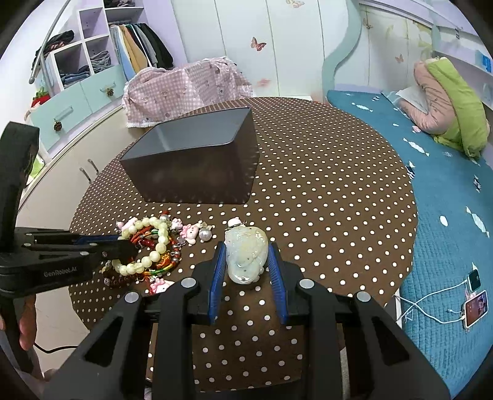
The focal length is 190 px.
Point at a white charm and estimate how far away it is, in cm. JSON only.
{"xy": [247, 243], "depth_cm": 12.3}
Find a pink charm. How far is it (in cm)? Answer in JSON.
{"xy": [189, 234], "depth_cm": 16.8}
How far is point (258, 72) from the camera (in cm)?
131.0
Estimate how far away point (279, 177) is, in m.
0.211
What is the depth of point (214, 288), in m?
0.077
